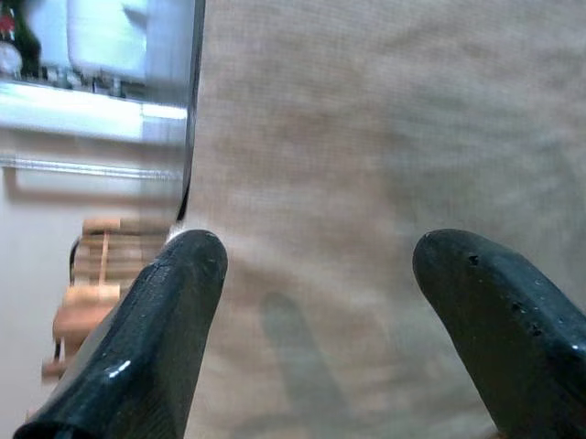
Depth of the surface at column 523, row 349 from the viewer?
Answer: Approx. 0.063 metres.
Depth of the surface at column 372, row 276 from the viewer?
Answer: Approx. 0.161 metres.
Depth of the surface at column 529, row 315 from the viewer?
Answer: Approx. 0.061 metres.
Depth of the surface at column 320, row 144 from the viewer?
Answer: Approx. 0.135 metres.
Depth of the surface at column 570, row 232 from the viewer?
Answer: Approx. 0.211 metres.
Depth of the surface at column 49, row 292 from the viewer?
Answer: Approx. 0.560 metres.
